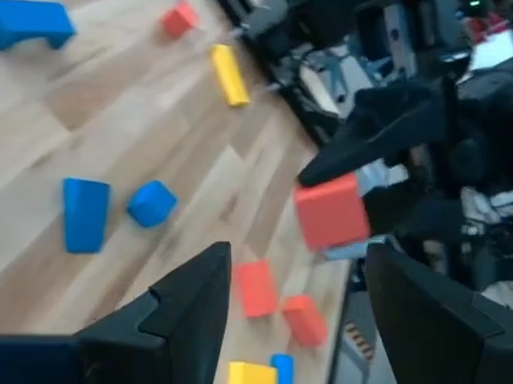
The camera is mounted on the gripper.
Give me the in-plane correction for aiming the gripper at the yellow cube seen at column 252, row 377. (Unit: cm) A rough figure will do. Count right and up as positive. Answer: (-3, -27)
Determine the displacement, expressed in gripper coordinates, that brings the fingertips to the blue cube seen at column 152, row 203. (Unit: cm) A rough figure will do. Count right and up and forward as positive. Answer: (-12, -8, 24)
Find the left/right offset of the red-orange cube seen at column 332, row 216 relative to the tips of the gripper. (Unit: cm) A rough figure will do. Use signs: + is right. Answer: 2
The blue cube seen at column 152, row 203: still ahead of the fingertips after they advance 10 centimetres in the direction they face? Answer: yes
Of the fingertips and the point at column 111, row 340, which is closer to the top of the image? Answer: the fingertips
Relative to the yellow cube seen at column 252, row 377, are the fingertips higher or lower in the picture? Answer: higher
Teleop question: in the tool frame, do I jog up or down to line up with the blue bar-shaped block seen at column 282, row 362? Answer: down
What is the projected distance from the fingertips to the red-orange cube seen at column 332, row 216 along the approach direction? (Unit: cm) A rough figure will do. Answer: 7
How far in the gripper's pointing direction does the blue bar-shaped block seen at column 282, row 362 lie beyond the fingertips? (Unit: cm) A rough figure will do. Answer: 26
